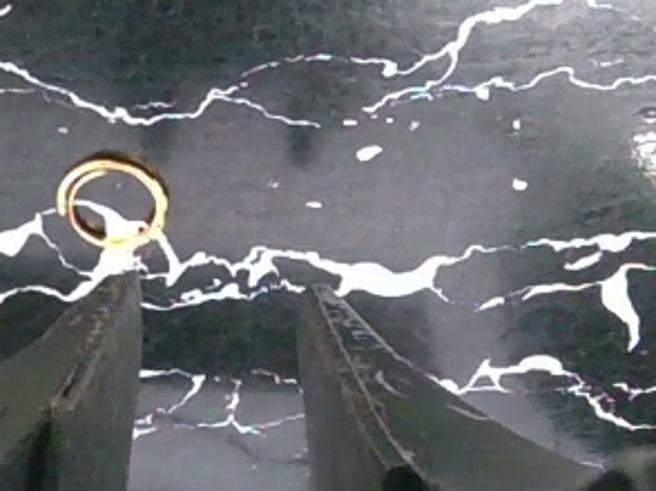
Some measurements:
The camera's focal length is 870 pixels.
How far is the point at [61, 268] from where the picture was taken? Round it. 18 centimetres
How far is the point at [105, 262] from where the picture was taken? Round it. 18 centimetres
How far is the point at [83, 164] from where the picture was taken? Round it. 16 centimetres
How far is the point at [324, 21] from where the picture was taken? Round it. 15 centimetres
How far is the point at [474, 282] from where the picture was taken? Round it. 18 centimetres
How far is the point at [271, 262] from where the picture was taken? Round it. 18 centimetres
